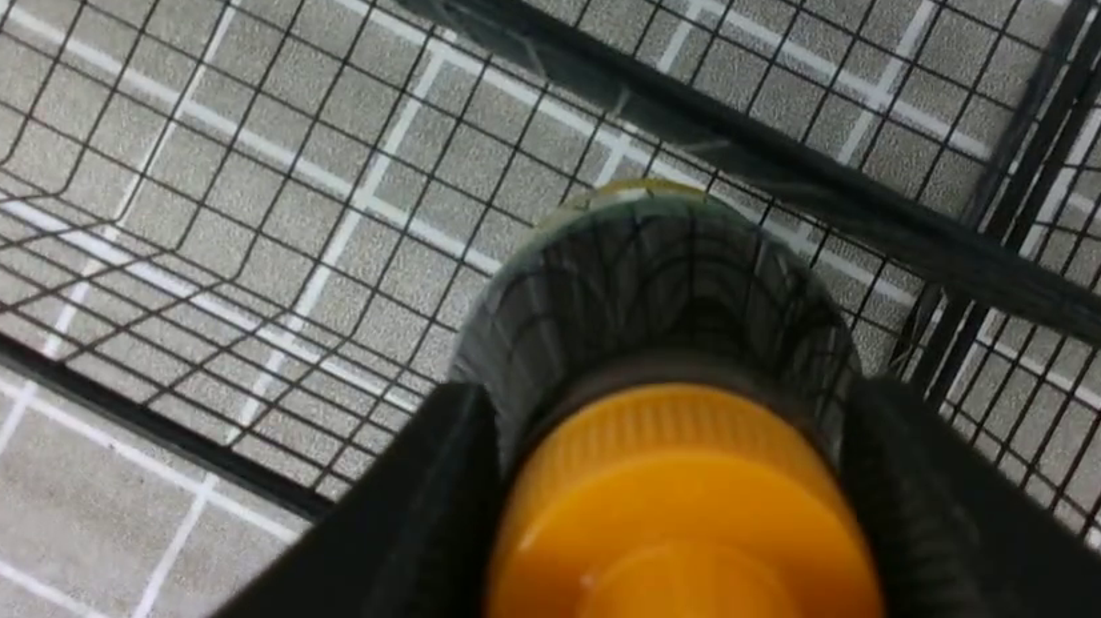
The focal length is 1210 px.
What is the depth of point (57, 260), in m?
0.289
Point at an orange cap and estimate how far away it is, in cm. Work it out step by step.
Position in the image: (681, 516)
Opposite edges: (508, 500), (844, 500)
Size in pixels = 844 - 508 = 336 px
Actual size ≈ 2.6 cm
Distance from the camera = focal length × actual size / size in pixels = 1210 × 2.6 / 336 = 9.4 cm
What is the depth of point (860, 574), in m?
0.090
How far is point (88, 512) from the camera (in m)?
0.291
